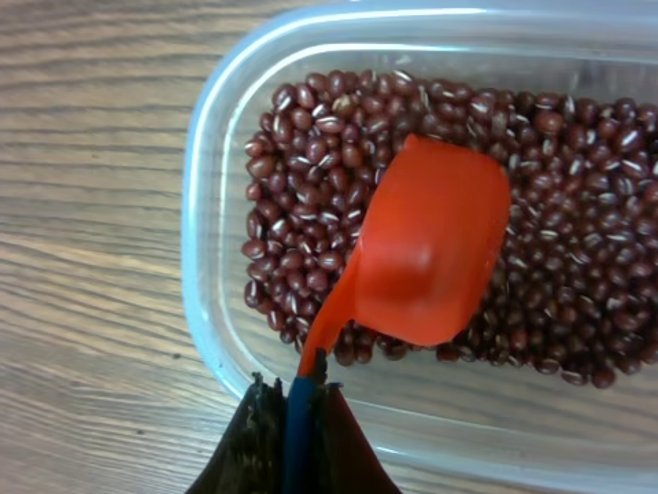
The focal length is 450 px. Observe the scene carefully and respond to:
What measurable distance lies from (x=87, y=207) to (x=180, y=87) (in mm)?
73

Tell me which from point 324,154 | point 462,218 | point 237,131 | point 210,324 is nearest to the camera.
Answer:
point 462,218

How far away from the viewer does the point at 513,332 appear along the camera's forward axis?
15.6 centimetres

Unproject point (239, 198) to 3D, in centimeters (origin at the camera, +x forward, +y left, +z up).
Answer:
(19.0, 3.9, 2.1)

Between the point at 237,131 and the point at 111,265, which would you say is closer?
the point at 237,131

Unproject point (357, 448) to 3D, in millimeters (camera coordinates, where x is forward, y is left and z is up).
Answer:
(66, -4, -30)

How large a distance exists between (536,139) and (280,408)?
117 millimetres

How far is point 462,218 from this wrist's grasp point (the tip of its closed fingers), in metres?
0.066

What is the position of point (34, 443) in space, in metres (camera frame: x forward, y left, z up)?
(0.239, 0.164, -0.110)

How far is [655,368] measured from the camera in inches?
7.11

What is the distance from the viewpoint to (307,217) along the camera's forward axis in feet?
0.493

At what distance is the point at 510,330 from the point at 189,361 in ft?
0.473

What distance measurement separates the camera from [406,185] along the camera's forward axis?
128mm

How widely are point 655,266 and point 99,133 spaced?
8.71 inches

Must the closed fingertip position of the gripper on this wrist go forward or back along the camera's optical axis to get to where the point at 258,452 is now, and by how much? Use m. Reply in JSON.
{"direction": "back", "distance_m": 0.031}

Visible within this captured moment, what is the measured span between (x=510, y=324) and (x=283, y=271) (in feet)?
0.266

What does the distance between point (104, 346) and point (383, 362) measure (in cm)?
13.8

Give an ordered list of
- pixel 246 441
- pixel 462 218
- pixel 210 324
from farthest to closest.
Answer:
pixel 210 324 > pixel 462 218 > pixel 246 441

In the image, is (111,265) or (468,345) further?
(111,265)

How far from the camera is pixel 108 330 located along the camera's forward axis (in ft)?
0.709

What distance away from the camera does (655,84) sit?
0.160 m

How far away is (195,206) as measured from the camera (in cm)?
19.3

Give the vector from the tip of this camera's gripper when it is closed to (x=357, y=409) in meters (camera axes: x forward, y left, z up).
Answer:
(0.109, -0.017, -0.040)

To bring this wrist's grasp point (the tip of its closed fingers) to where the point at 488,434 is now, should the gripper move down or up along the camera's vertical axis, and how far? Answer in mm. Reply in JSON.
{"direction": "down", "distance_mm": 47}

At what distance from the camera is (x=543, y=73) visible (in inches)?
6.46

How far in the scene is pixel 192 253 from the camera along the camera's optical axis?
198 millimetres

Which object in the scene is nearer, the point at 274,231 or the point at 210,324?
the point at 274,231
